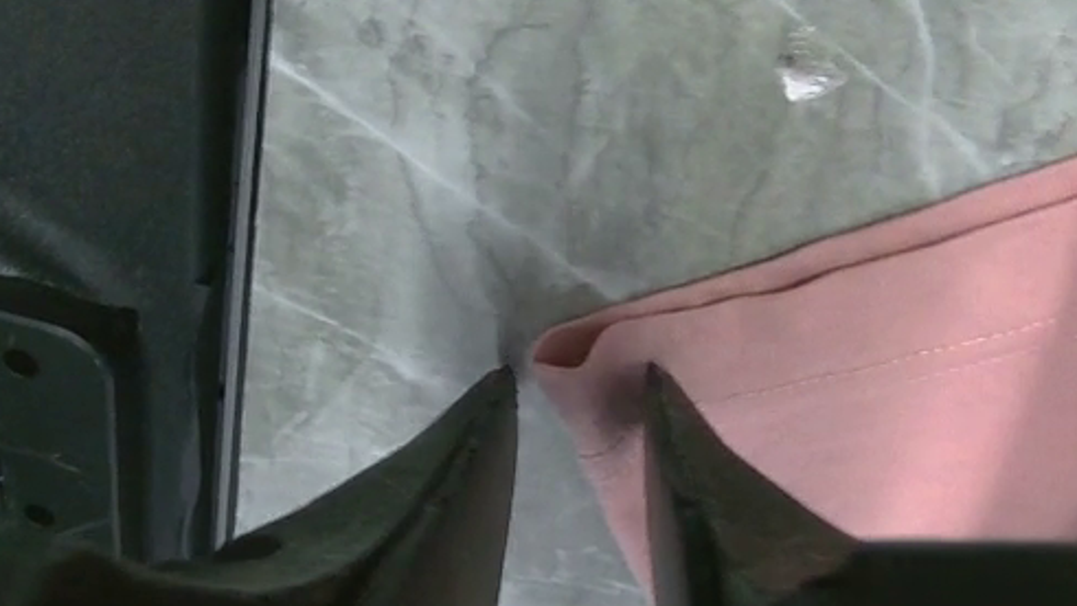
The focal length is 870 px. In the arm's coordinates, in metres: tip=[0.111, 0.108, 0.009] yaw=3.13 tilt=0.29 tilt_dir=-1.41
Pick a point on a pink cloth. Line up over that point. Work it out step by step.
Pink cloth: at (1045, 354)
Spot straight below the gripper: (577, 385)
Error right in the image ~ 0.077 m
Error up in the image ~ 0.010 m
Image right, in the arm's axes = (cos(yaw), sin(yaw)) = (cos(3.13), sin(3.13)) = (-1.000, 0.012)
Image up, in the arm's axes = (-sin(yaw), cos(yaw)) = (-0.012, -1.000)
Move = error right * image right + error up * image up = 0.077 * (-1.000, 0.012) + 0.010 * (-0.012, -1.000) = (-0.077, -0.009) m
New position = tip + move = (0.111, 0.108) + (-0.077, -0.009) = (0.034, 0.099) m
Distance to move = sqrt((-0.077)**2 + (-0.009)**2) = 0.078 m
Lined up before the move (within 0.02 m)? 0.078 >= 0.02, so no
